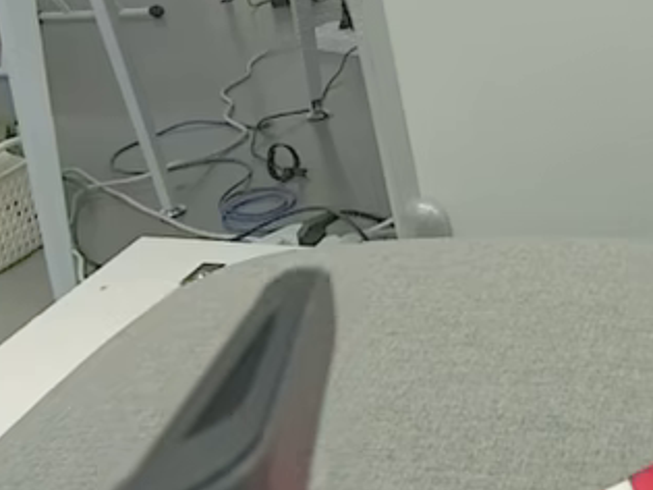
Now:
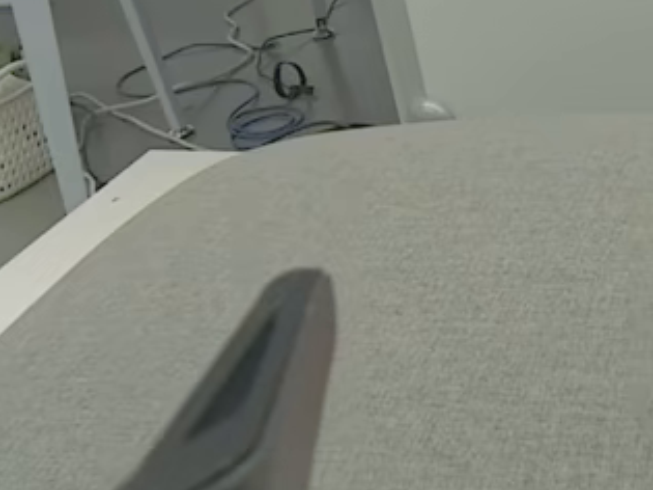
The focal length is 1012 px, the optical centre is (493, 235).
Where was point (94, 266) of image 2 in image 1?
[83, 385]
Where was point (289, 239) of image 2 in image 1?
hidden
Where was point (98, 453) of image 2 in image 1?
out of view
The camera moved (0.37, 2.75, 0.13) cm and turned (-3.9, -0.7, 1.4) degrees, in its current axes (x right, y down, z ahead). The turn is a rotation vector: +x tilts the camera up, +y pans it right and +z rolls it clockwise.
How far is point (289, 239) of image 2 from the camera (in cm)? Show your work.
In image 1: hidden, so can't triangulate
Depth: about 43.1 cm
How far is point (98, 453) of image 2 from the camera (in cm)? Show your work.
In image 1: out of view, so can't triangulate
Depth: about 33.2 cm
